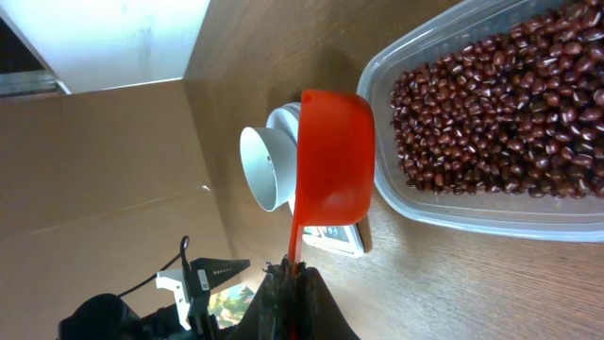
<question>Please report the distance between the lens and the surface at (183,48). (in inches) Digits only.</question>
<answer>35.0</answer>
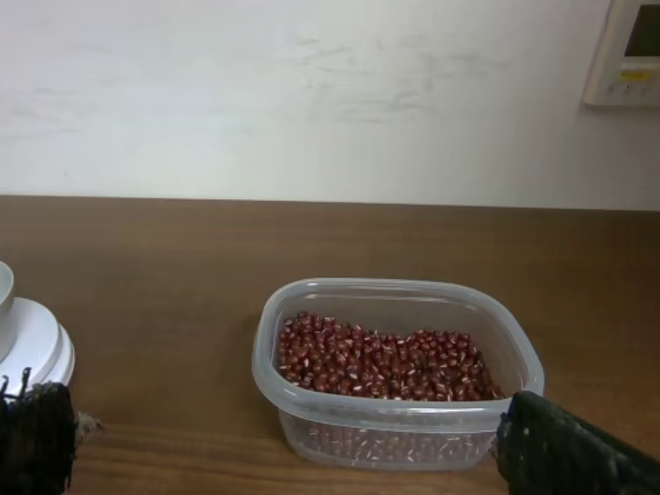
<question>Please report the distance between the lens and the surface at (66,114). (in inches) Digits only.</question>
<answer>22.1</answer>
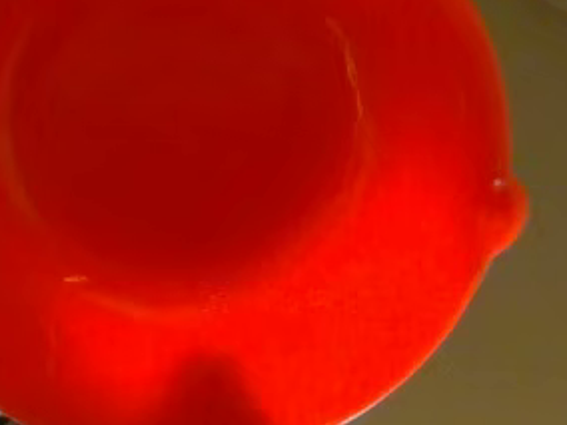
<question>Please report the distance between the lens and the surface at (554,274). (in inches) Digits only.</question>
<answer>34.8</answer>
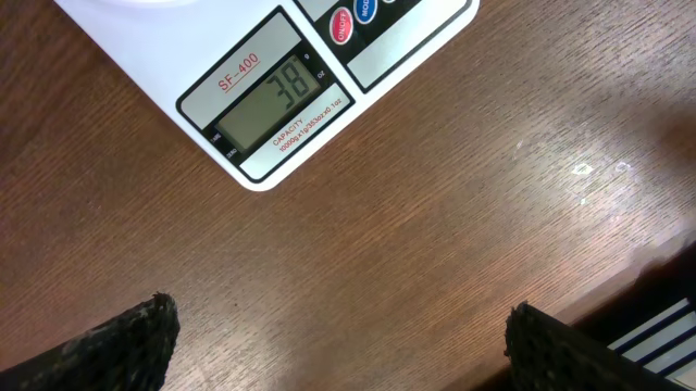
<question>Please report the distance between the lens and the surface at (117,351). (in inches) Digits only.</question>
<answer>3.0</answer>
